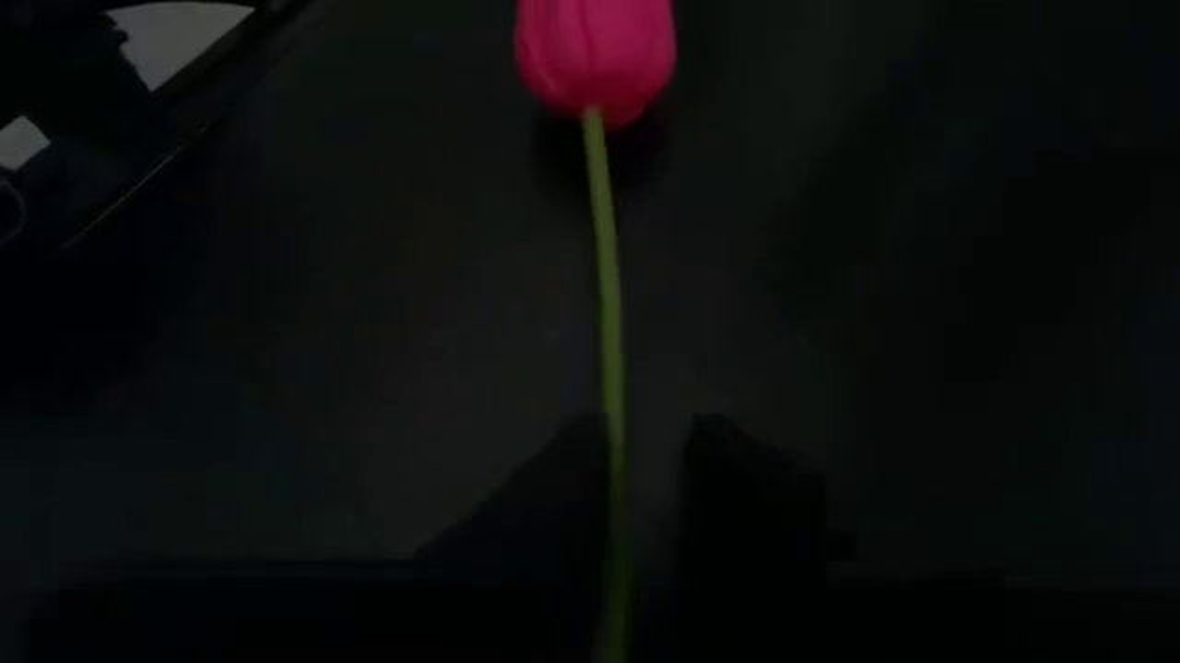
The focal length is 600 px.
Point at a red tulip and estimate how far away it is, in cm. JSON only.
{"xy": [596, 45], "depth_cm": 11.4}
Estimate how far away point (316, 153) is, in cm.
13.0
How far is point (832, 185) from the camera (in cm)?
12.1
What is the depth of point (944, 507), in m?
0.096
